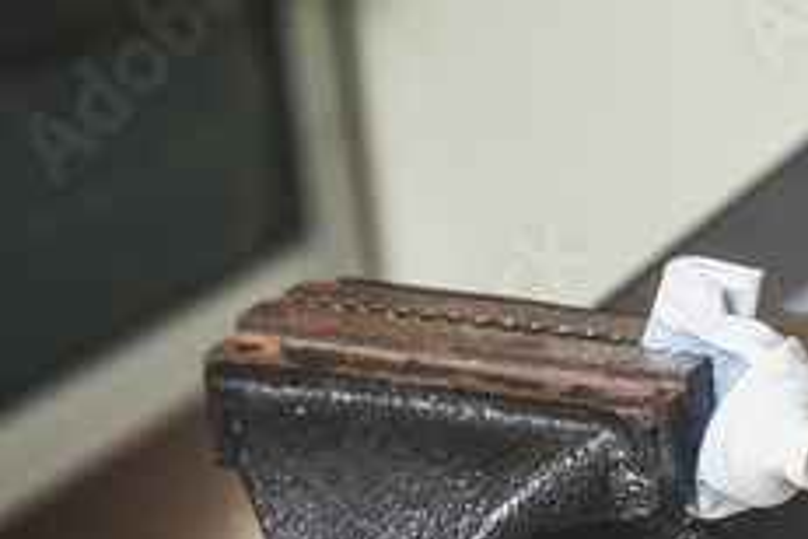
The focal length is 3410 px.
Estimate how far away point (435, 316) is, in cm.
72.3
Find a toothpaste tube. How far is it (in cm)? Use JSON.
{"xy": [746, 390], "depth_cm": 67.7}
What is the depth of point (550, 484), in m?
0.678
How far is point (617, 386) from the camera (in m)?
0.684
